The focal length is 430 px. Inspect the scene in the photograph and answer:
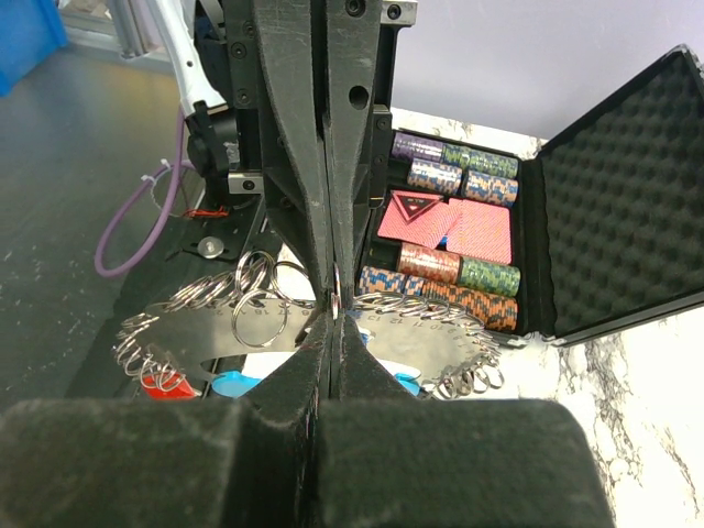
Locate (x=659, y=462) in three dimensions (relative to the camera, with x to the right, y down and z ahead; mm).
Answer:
(314, 202, 441)

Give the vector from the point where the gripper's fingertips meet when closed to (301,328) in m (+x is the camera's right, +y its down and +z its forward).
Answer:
(-0.014, 0.004, 0.017)

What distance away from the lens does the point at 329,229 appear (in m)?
0.158

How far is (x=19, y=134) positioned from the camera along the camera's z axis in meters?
0.578

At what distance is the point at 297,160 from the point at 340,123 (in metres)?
0.022

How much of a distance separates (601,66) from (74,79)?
2.585 ft

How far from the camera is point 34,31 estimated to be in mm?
633

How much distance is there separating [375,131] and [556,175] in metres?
0.455

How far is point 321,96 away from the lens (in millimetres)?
170

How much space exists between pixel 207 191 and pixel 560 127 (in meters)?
0.572

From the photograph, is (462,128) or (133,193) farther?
(462,128)

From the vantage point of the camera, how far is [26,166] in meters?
0.551

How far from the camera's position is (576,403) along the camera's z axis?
1.525 ft

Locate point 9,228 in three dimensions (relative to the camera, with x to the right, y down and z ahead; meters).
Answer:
(-0.406, -0.045, 0.501)

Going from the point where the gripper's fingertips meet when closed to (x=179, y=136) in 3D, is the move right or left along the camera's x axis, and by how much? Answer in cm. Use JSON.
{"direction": "left", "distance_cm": 17.9}

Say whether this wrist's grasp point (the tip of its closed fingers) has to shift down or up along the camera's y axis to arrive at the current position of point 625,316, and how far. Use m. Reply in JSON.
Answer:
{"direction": "down", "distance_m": 0.026}

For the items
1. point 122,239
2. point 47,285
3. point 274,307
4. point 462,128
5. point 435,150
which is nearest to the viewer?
point 274,307

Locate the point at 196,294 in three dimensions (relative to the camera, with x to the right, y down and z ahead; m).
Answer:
(-0.061, 0.011, 0.165)

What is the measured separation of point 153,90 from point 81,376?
1.469 ft

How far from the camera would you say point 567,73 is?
63.8 centimetres

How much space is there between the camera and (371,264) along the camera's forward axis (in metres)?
0.516

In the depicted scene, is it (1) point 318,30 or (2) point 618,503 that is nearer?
(1) point 318,30

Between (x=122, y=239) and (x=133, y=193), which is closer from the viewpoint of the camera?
(x=122, y=239)

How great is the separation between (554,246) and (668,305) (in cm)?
16.7

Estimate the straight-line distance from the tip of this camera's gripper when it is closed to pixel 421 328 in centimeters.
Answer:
4.4

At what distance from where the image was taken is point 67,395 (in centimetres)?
41.0

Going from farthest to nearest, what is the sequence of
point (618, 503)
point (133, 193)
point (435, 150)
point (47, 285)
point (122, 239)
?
point (435, 150), point (133, 193), point (122, 239), point (47, 285), point (618, 503)
